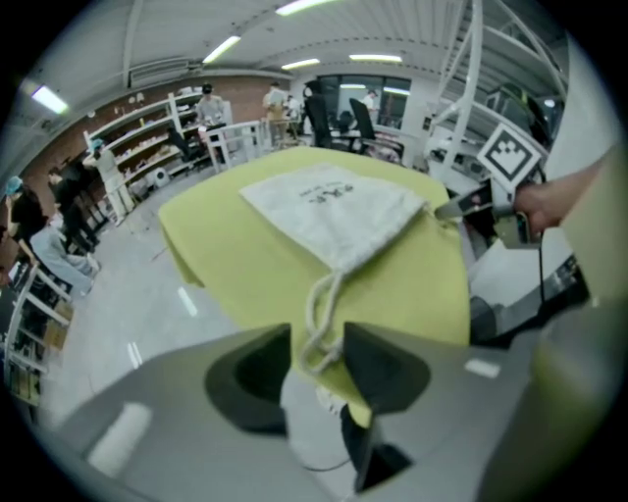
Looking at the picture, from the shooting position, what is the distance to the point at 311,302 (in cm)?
13.5

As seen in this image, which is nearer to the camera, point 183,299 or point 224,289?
point 224,289

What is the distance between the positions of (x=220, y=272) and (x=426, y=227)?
1.041 feet

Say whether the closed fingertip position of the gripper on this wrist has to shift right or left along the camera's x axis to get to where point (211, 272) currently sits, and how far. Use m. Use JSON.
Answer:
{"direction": "left", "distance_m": 0.135}

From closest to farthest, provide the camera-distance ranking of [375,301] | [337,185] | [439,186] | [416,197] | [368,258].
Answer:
1. [375,301]
2. [368,258]
3. [416,197]
4. [337,185]
5. [439,186]

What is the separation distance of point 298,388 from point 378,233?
2.541 feet

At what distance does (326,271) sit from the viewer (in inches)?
6.41

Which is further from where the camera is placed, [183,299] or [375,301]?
[183,299]

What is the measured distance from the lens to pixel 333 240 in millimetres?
174

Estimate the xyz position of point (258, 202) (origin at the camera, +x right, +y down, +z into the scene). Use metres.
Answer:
(-0.098, -0.087, 0.239)

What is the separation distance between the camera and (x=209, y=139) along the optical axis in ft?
5.82

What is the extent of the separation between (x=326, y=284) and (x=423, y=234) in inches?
7.24

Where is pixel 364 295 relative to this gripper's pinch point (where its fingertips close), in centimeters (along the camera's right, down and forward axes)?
(4.2, -0.9, 3.4)

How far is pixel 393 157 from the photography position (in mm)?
1070

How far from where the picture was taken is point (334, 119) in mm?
4433

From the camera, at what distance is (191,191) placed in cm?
30.8

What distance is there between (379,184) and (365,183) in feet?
0.09

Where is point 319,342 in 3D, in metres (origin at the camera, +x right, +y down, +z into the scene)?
(0.003, 0.076, 0.113)

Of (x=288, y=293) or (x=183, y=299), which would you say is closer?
(x=288, y=293)

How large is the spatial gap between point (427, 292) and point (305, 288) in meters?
0.14

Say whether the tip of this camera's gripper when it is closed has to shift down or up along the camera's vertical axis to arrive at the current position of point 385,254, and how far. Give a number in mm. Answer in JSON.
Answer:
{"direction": "up", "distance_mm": 51}

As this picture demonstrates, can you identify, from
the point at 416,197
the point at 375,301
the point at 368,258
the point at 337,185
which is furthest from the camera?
the point at 337,185

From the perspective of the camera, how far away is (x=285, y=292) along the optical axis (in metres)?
0.15

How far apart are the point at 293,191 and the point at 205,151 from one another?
4217 millimetres

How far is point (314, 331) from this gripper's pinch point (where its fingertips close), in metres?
0.02

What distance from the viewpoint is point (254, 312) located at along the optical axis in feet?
0.43

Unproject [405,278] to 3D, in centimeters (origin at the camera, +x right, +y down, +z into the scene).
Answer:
(10.6, 3.1, 15.6)
